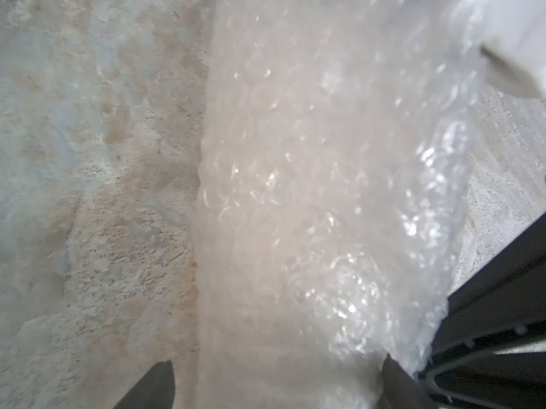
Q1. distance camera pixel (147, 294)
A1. 11.6 cm

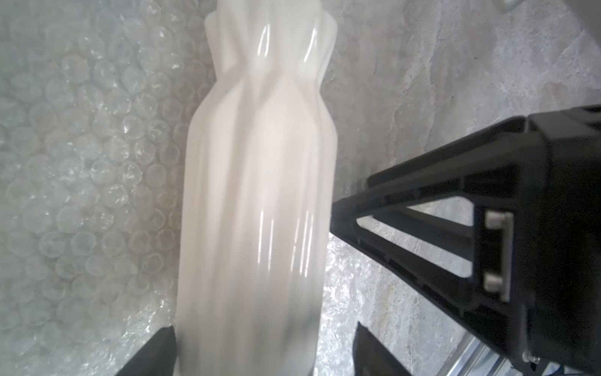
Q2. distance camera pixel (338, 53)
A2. 14.9 cm

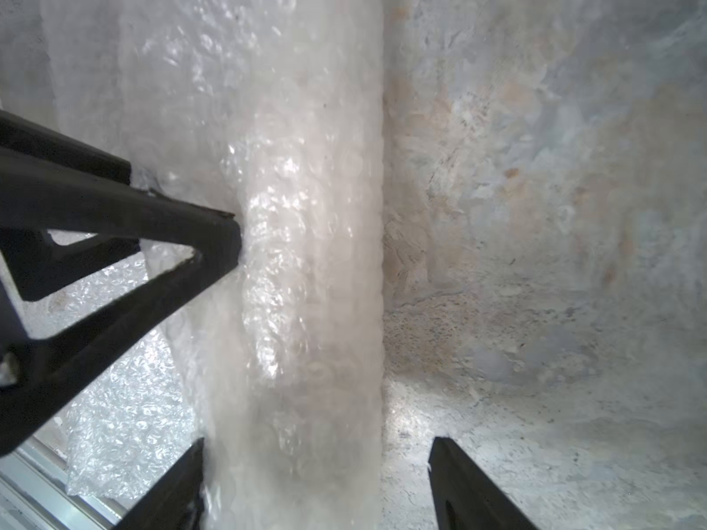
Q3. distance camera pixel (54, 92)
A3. 18.1 cm

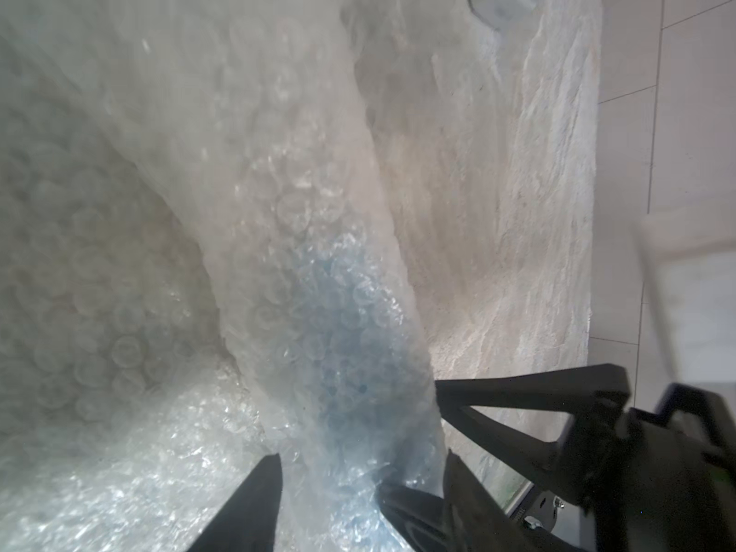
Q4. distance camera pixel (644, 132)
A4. 41.9 cm

